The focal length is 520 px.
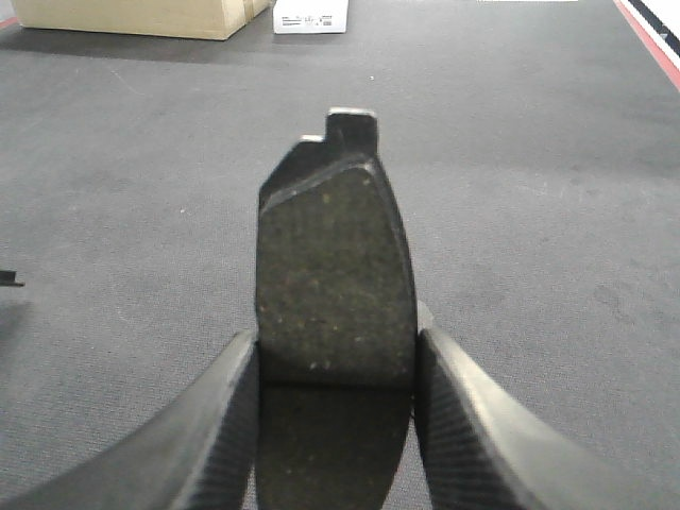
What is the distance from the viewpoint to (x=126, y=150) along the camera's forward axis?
26.77 inches

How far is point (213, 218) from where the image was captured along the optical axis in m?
0.560

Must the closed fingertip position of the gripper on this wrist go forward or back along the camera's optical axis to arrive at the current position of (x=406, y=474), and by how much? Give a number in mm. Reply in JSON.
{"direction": "forward", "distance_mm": 220}

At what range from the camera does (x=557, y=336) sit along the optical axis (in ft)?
1.399

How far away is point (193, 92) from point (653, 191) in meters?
0.643

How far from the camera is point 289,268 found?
4.95 inches

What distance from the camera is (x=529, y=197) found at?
57.9cm

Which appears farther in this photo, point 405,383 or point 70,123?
point 70,123

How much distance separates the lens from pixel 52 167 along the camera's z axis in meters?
0.651

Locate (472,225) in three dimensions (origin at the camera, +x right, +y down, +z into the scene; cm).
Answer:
(13.6, -1.3, 54.0)

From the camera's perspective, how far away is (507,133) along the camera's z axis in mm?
696

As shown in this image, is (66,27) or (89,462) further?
(66,27)

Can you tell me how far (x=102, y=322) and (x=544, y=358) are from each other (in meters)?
0.362

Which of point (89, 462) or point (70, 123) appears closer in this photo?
point (89, 462)

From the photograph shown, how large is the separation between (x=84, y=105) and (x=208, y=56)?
24.6cm

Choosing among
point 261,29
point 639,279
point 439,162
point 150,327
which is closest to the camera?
point 150,327

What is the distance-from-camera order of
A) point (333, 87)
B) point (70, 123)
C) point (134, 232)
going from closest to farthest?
point (134, 232), point (70, 123), point (333, 87)

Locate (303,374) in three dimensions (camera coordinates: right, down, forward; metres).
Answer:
(-0.009, 0.034, 0.131)

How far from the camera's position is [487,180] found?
60.7 cm

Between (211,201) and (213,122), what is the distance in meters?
0.197

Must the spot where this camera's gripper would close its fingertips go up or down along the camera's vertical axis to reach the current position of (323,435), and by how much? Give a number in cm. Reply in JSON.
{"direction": "down", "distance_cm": 2.1}

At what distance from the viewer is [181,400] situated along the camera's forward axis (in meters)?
0.087

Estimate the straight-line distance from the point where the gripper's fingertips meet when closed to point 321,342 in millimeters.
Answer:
11

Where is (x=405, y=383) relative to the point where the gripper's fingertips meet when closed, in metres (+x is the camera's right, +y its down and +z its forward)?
(0.016, 0.006, 0.011)

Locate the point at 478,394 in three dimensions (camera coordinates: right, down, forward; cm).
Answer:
(2.3, 2.6, 8.9)

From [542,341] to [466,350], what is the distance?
6.1cm

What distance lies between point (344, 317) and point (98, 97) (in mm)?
817
